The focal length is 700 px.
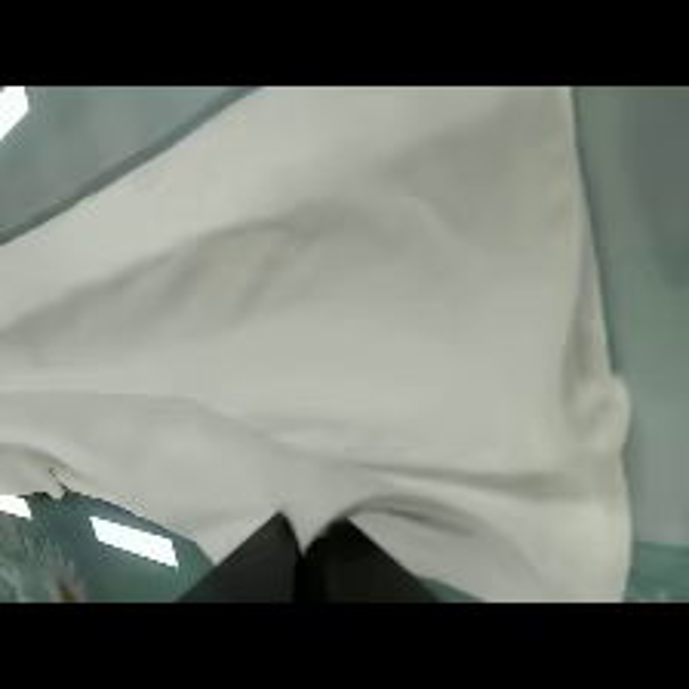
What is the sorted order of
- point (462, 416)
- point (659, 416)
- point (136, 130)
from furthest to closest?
point (136, 130) → point (462, 416) → point (659, 416)

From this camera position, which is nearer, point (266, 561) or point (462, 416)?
point (266, 561)

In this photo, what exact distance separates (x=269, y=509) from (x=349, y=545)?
0.175 metres

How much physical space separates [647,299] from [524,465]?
0.066 m

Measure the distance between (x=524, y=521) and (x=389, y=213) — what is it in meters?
0.111

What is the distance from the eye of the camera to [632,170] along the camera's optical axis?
6.92 inches

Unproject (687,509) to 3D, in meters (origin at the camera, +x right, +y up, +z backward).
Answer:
(0.105, -0.034, -0.191)

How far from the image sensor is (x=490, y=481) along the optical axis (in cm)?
23.5

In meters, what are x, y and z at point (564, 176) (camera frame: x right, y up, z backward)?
(0.071, 0.056, -0.190)

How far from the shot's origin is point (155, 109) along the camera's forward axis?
31.3 cm

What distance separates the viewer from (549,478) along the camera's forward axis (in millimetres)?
220

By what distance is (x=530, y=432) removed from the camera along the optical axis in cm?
22.0

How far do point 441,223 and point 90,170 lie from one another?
0.222 m

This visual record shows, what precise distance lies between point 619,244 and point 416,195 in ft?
0.220

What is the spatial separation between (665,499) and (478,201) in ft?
0.330

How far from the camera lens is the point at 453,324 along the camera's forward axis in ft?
0.771

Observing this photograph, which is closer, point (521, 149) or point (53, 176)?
point (521, 149)

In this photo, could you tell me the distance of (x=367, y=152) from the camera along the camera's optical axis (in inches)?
9.15

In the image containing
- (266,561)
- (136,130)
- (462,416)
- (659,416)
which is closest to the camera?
(266,561)

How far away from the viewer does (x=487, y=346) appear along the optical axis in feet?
0.745

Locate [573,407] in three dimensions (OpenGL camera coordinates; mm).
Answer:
(81, -7, -209)

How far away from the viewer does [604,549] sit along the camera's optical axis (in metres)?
0.214

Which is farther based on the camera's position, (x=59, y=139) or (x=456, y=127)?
(x=59, y=139)
